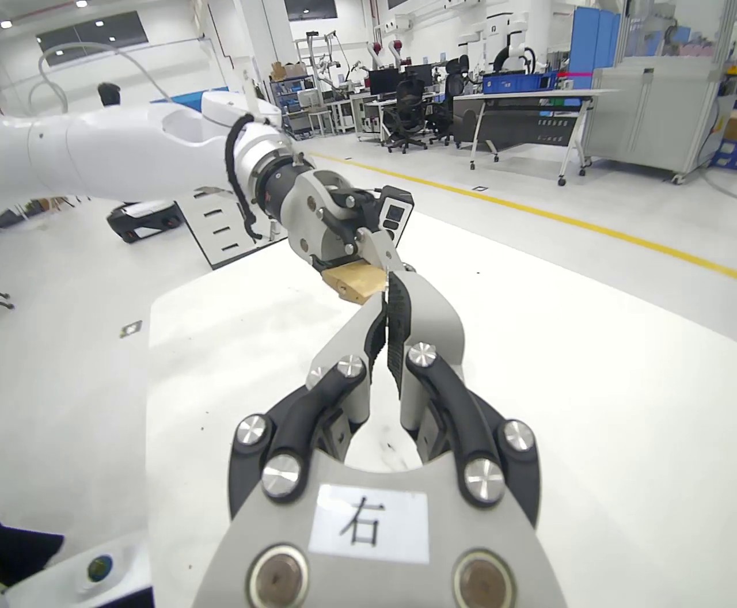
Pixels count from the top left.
[request] What's the camera depth reading for the small gold metal lock at pixel 353,284? Roughly is fine.
[reply] About 0.2 m from the camera.
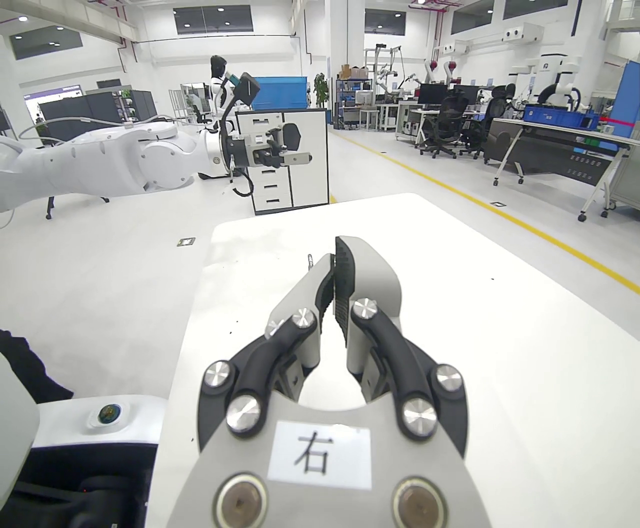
[request] What's the camera depth reading for point 322,194? Roughly is fine.
[reply] About 2.2 m from the camera.
